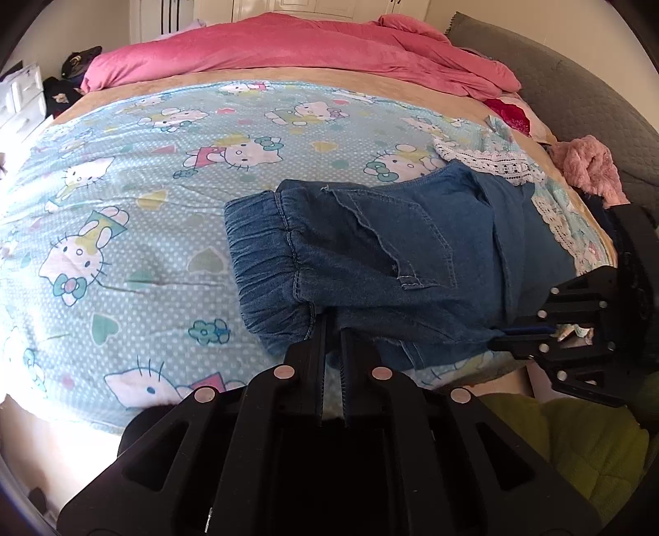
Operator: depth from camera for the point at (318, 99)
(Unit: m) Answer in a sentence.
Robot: From where the picture was taken, the point at (318, 99) is about 0.402 m away.
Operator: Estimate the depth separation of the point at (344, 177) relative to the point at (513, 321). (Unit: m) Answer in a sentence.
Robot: Subtracting the depth of the point at (513, 321) from that of the point at (344, 177) gives 0.105 m.
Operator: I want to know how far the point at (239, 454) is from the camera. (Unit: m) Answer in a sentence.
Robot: Relative to the camera, the point at (239, 454) sits at a depth of 0.044 m.
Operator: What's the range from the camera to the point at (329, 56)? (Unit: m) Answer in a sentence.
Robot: The z-distance from the camera to the point at (329, 56) is 0.591 m.
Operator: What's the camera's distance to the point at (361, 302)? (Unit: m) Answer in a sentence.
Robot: The camera is separated from the point at (361, 302) by 0.150 m.
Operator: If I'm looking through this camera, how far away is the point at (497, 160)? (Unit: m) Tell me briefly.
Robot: The depth of the point at (497, 160) is 0.356 m.
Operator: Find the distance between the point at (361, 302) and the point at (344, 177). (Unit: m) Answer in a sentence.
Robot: The distance of the point at (361, 302) from the point at (344, 177) is about 0.172 m.
